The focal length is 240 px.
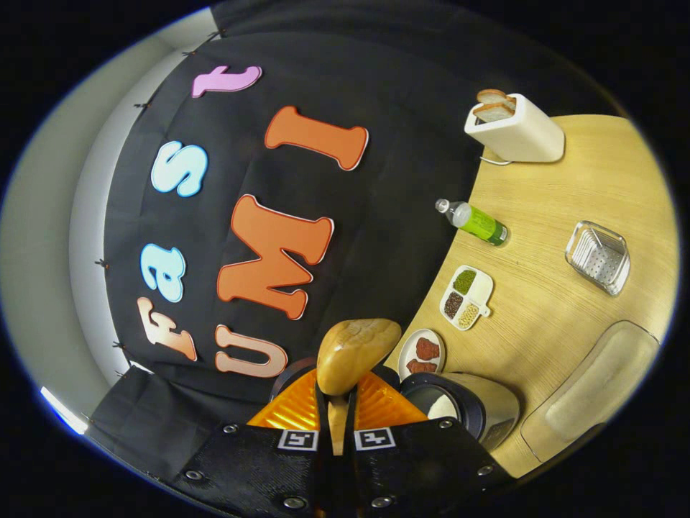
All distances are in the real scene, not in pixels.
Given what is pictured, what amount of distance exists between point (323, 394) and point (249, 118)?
751mm

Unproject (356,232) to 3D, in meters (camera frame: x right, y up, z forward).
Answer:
(0.033, 0.087, 0.662)

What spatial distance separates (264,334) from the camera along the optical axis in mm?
718

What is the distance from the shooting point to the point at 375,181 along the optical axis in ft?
2.061

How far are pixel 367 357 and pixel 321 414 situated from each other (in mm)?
38

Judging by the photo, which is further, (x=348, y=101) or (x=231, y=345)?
(x=231, y=345)

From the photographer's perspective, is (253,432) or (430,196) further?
(430,196)

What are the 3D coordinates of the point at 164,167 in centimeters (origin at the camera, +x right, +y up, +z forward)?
(-57.9, 34.6, 51.6)

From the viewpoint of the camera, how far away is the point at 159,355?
27.72 inches

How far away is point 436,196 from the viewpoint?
0.663 meters

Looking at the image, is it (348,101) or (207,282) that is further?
(207,282)

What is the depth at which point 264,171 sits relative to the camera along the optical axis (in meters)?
0.576

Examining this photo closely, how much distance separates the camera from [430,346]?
0.601 metres

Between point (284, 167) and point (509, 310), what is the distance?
70.0cm

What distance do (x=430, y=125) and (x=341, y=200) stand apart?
0.417m

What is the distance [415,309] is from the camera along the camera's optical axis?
76.6 centimetres

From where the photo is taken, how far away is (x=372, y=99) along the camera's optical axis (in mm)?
539

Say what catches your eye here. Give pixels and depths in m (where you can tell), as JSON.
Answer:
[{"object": "green bottle", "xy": [479, 221], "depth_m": 0.424}, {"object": "table", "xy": [561, 316]}, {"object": "wooden spoon", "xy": [354, 349], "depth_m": 0.091}, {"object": "toaster", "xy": [514, 129]}]
